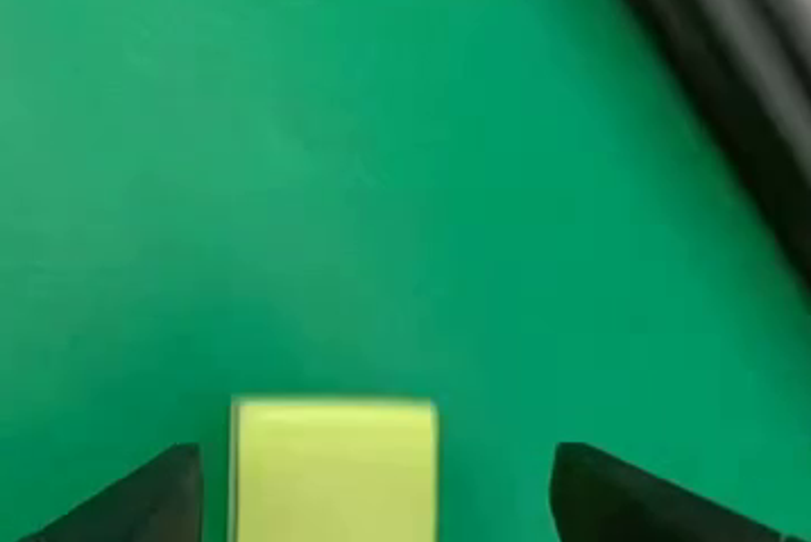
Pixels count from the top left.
sideways offset the pale yellow cube vs gripper
Answer in millimeters.
7 millimetres to the left.
Where along the depth axis is the pale yellow cube, counting from the camera, in millimeters?
108 millimetres.
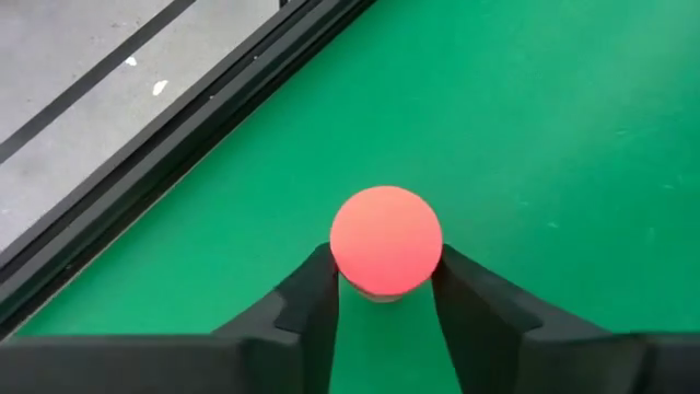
sideways offset the black frame rail vs gripper
Answer in millimeters.
94 millimetres to the left.
Where along the depth axis is the pink-red cylinder, counting from the camera, in millimeters?
91 millimetres.
